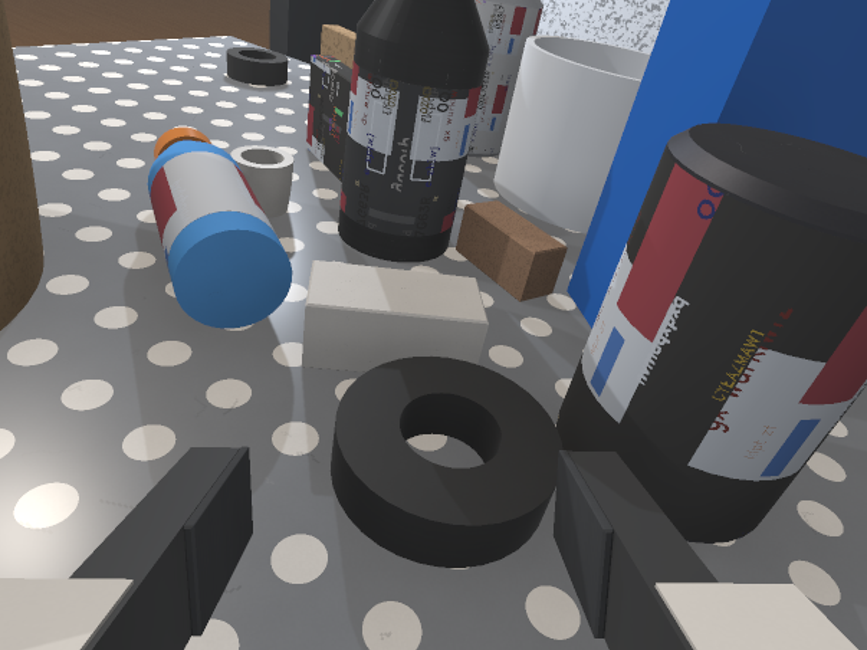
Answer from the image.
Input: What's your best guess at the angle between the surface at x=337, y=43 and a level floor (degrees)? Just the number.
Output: 90
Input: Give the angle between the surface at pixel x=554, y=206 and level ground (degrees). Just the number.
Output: 89
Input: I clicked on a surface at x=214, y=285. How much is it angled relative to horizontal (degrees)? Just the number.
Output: 90
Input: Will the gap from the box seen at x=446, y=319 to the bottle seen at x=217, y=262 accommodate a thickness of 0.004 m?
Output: Yep
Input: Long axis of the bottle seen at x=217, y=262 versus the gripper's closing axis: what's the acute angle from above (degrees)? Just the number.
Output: 64
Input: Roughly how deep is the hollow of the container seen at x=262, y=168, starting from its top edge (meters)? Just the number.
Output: 0.026
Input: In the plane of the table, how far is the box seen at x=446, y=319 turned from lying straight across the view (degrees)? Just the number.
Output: 5
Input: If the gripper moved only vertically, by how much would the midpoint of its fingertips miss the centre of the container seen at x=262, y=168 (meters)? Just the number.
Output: 0.224
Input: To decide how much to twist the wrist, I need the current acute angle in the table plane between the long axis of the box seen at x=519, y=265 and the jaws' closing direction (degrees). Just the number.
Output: 56
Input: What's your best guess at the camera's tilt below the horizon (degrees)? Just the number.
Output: 34
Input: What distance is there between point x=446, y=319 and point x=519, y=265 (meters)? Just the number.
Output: 0.082
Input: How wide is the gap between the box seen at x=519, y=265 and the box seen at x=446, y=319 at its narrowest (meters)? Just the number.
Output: 0.044
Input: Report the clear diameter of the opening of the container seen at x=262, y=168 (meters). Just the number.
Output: 0.022
